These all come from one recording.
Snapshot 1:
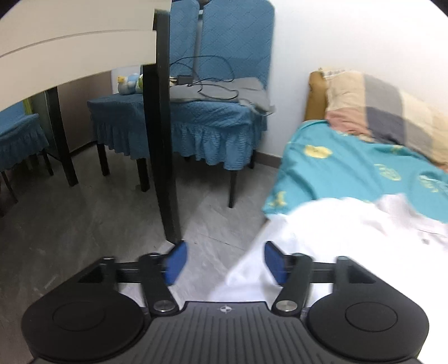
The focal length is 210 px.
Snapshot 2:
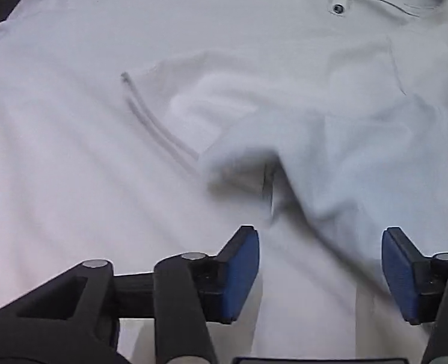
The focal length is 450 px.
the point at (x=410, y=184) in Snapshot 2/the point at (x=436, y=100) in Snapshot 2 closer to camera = the point at (x=410, y=184) in Snapshot 2
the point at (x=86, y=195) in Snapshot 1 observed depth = 34.9 inches
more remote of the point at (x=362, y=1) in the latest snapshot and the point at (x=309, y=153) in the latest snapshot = the point at (x=362, y=1) in the latest snapshot
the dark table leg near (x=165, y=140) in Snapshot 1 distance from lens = 19.1 inches
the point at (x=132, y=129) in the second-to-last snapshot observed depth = 28.3 inches
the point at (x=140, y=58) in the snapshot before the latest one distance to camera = 12.3 inches
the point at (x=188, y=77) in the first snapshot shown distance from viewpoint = 32.3 inches
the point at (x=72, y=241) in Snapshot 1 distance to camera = 26.1 inches
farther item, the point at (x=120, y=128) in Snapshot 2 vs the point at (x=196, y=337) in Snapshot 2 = the point at (x=120, y=128) in Snapshot 2
